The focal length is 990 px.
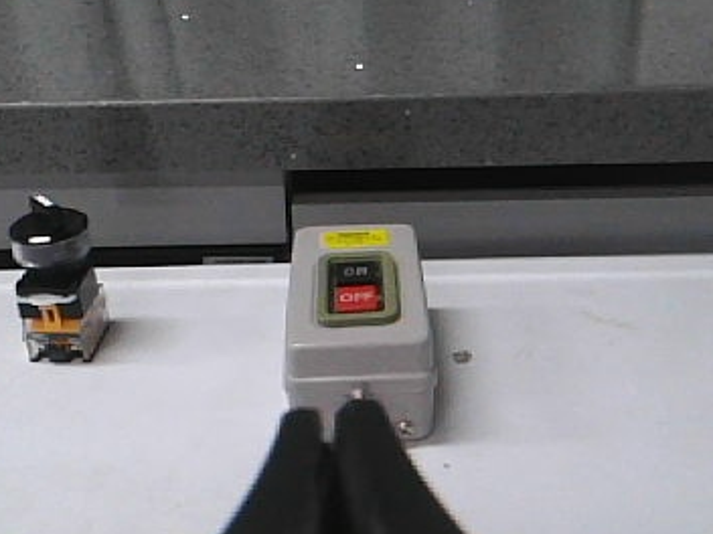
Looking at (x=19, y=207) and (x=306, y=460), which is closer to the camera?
(x=306, y=460)

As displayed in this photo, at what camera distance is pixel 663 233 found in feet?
1.780

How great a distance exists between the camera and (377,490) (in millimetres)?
92

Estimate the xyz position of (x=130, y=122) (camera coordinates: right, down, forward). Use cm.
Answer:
(-11.4, -7.3, 49.7)

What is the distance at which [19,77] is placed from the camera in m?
0.535

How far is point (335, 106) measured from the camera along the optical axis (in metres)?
0.493

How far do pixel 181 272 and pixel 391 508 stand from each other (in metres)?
0.462

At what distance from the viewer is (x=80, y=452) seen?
41.0 centimetres

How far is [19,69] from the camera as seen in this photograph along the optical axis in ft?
1.806

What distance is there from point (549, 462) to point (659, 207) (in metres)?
0.194

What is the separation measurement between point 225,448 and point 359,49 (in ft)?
0.856

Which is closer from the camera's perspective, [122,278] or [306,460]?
[306,460]

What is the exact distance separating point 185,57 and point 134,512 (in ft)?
0.920

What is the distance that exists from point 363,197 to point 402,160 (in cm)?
3.6

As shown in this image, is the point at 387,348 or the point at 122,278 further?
the point at 122,278

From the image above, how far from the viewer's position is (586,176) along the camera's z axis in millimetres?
534

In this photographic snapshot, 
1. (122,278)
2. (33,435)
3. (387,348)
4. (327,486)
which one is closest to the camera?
(327,486)

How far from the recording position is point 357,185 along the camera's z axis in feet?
1.753

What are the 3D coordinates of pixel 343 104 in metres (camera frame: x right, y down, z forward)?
(-0.007, -0.081, 0.493)

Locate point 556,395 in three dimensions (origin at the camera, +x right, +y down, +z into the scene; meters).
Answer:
(0.085, 0.055, 0.436)

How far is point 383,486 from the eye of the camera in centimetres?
9.3

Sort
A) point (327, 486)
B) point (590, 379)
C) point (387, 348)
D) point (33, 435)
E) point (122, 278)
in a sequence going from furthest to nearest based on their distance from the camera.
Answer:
point (122, 278), point (590, 379), point (33, 435), point (387, 348), point (327, 486)

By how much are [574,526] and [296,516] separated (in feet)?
0.987
